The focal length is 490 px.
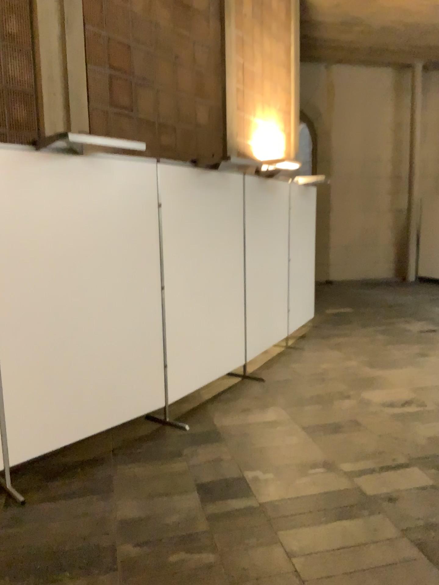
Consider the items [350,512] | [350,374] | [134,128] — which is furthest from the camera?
[350,374]

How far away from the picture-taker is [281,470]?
117 inches

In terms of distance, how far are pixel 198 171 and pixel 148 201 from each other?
0.67 meters

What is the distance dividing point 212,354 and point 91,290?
4.87 ft

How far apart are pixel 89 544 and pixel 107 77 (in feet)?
9.64

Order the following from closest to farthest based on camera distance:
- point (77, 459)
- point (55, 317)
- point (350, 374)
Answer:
point (55, 317), point (77, 459), point (350, 374)

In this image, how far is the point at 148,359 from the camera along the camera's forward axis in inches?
140

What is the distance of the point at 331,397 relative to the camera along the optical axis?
4.13 meters

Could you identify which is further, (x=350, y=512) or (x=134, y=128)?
(x=134, y=128)

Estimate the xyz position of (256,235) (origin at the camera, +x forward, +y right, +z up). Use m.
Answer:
(4.82, 0.35, 0.55)

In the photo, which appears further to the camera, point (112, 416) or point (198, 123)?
point (198, 123)

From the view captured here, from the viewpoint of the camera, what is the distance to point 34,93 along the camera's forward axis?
9.77 ft

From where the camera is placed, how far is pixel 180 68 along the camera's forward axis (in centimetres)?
413

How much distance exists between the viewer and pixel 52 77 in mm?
3082

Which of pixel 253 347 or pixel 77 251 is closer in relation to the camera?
pixel 77 251

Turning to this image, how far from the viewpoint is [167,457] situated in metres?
3.19

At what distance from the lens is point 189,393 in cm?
401

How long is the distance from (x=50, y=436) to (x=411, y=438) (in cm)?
240

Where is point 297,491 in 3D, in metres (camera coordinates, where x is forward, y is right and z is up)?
(2.76, 0.43, -1.13)

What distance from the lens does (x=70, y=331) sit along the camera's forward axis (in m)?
3.05

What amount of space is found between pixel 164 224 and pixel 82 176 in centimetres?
75

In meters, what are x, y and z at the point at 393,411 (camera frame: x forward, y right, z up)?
(3.83, 1.35, -0.94)

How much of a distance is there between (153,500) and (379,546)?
119 centimetres
